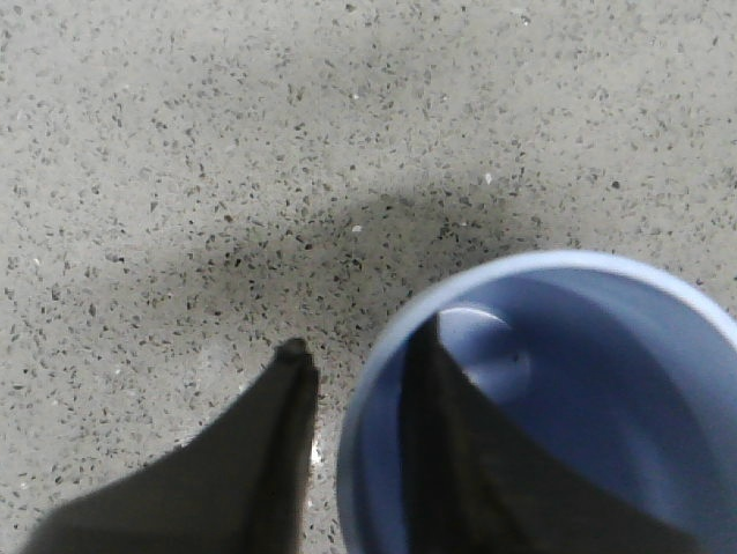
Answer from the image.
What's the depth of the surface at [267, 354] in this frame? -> ~20.2 cm.
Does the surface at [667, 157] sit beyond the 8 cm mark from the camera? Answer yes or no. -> Yes.
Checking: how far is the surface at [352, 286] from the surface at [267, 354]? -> ~3.9 cm.
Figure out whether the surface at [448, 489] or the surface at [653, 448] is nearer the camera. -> The surface at [448, 489].
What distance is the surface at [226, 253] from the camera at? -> ~20.2 cm.
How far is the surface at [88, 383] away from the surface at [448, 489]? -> ~15.9 cm.
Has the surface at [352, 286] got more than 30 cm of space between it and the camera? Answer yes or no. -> No.
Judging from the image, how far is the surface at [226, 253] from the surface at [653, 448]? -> ~14.3 cm.
